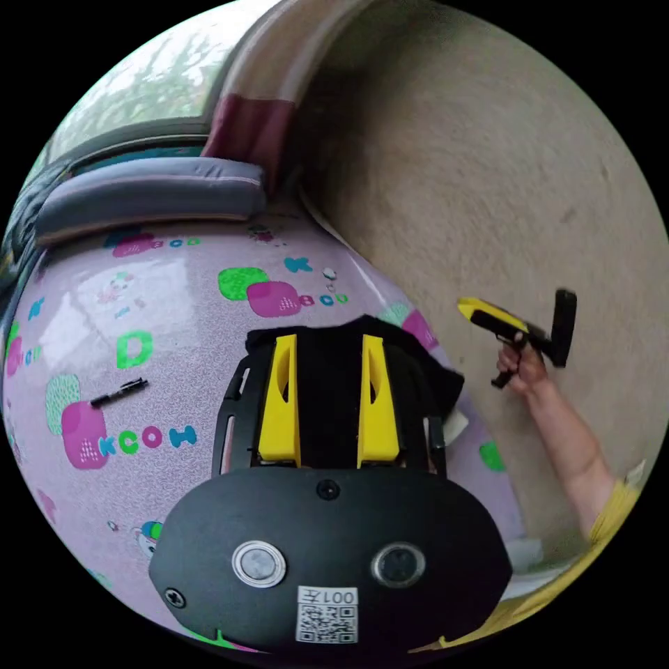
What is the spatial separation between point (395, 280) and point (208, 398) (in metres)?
0.648

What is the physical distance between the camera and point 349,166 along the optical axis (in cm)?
66.2

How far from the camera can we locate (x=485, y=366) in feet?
1.450

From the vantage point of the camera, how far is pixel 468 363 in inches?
19.00

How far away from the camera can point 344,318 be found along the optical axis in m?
0.618

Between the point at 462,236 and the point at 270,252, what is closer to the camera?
the point at 462,236

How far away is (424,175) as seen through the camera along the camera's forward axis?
445mm

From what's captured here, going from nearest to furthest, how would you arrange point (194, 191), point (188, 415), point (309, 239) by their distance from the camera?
point (188, 415) < point (194, 191) < point (309, 239)

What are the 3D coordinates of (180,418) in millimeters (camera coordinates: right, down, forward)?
(-321, 158, 305)

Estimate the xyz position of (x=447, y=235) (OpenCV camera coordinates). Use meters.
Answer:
(0.306, -0.297, 0.457)

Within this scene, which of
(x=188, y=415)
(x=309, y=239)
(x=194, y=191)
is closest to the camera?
(x=188, y=415)

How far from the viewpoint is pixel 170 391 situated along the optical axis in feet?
1.044

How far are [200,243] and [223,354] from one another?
432 mm

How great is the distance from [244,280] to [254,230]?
284 mm

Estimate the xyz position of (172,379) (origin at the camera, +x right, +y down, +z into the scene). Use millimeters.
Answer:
(-359, 83, 331)

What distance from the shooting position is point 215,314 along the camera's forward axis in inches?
17.49

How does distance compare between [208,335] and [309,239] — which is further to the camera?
[309,239]

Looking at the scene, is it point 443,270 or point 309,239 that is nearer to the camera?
point 443,270

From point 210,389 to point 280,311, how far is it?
0.274 metres

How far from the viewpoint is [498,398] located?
16.47 inches

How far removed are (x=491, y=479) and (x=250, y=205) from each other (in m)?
1.272

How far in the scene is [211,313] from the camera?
1.443 ft

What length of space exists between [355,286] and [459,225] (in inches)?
16.40
